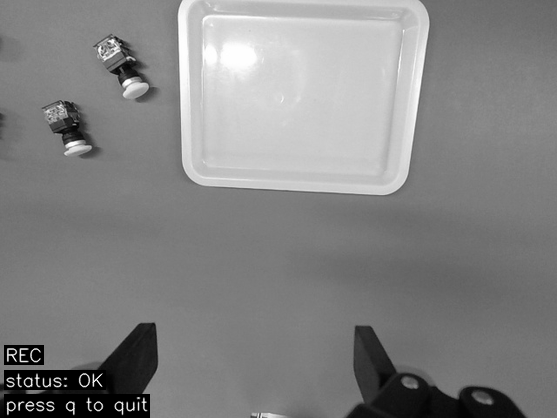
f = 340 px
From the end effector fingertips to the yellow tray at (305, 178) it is 37.4 cm.
